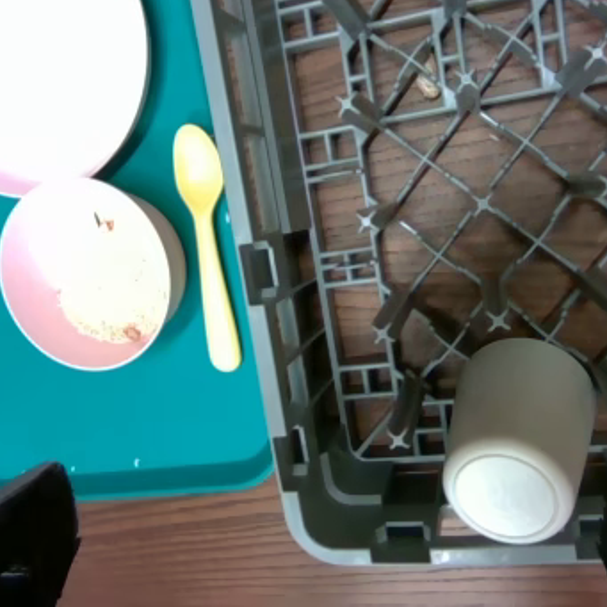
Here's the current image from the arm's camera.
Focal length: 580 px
How far to go forward till I'm level with the white cup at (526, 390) (meters)? 0.157
Looking at the image, how far left or right of the fingertips is the teal tray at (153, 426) (meters)? left 0.133
Looking at the gripper, is the grey rack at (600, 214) off to its left or its right? right
sideways move needed to align with the white cup (meters)? right 0.089
